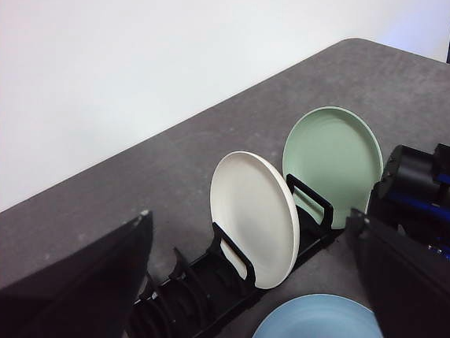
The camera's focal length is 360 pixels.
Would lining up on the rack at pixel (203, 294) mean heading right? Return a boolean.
False
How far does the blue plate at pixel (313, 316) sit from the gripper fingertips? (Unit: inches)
16 inches
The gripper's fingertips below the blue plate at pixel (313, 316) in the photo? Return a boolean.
False
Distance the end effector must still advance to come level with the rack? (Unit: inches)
12 inches
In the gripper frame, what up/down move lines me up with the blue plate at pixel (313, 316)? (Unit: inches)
Down 12 inches
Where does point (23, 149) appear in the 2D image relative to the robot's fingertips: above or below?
Above
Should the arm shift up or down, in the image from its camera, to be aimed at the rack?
Down
